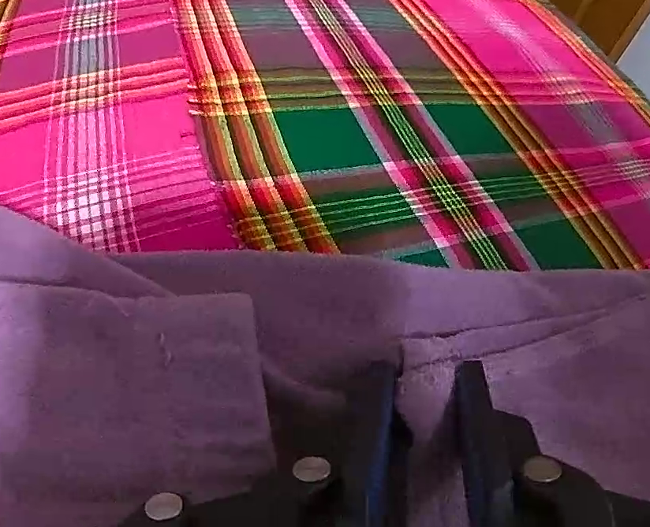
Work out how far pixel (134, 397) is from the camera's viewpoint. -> 3.6 inches
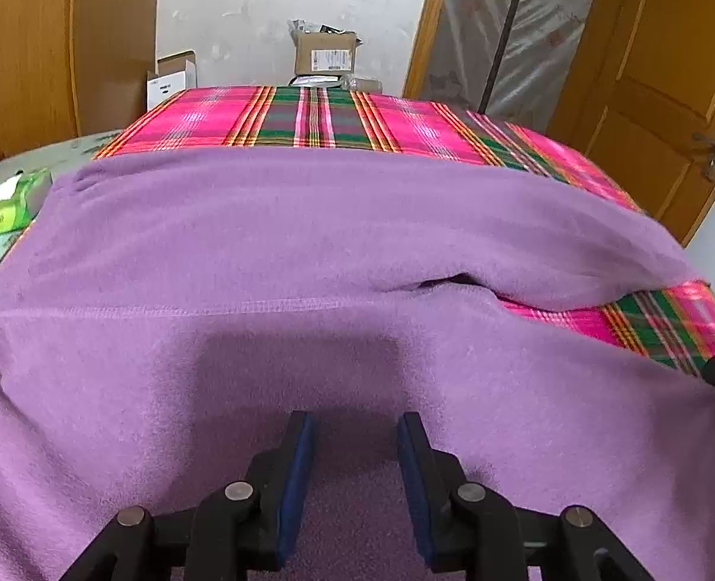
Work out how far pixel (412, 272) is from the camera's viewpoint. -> 6.7 inches
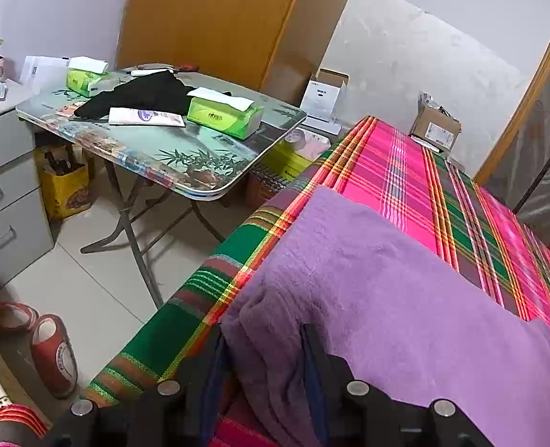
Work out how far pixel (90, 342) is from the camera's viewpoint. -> 26.1 inches
